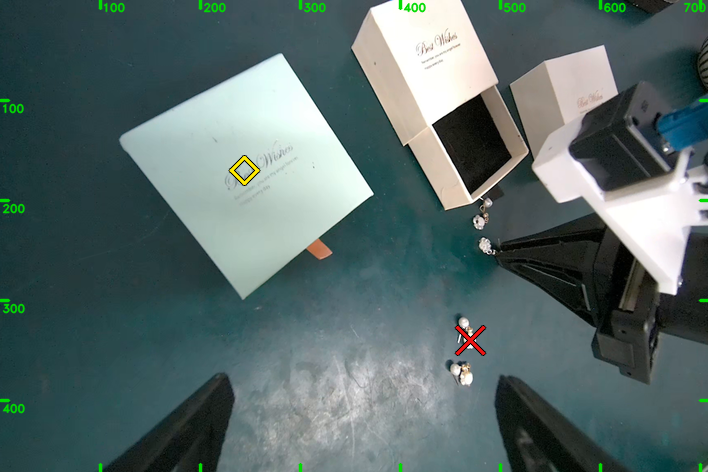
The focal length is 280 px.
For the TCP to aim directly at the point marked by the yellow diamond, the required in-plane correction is 6.1 centimeters left and 5.5 centimeters up.
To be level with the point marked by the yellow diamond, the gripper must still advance 7.6 centimeters.
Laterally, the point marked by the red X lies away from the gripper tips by 8.4 centimeters right.
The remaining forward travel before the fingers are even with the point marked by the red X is 10.1 centimeters.
